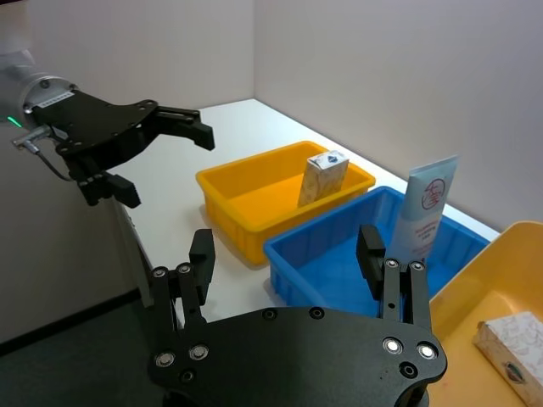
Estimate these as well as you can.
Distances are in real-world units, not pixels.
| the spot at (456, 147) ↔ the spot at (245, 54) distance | 66.4 centimetres |
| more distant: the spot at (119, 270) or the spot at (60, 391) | the spot at (119, 270) |
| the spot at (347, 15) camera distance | 61.8 centimetres |
